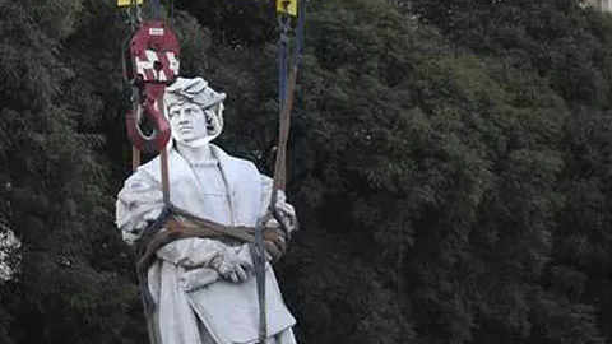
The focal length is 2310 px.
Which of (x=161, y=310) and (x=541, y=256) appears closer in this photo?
(x=161, y=310)

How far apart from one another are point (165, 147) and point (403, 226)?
27753 millimetres

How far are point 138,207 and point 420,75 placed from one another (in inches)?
1187

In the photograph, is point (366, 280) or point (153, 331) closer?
point (153, 331)

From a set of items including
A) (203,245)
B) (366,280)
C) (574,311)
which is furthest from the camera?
(574,311)

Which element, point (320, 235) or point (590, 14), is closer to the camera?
point (320, 235)

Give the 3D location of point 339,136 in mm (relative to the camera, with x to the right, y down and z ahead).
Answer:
(606, -629, 41606)

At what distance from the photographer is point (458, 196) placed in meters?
42.8

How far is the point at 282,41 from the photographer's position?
15.5 m

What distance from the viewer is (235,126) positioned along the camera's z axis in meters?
41.2

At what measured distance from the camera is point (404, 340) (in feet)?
141

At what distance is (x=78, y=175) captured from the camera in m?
36.5

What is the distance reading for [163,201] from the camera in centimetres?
1434

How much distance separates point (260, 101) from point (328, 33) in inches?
104

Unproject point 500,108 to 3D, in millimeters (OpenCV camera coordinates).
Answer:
(3894, -1263, 46590)

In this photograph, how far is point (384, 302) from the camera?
42.1 meters

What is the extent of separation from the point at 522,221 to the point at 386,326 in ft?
17.9

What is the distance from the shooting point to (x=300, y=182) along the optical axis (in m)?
41.7

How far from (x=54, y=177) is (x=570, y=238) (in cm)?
1797

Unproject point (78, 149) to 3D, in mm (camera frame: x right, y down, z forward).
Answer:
(-3561, -351, 36128)

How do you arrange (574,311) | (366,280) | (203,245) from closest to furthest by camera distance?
(203,245) → (366,280) → (574,311)

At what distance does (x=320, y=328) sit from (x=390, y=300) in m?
1.77

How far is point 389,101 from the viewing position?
42531 mm
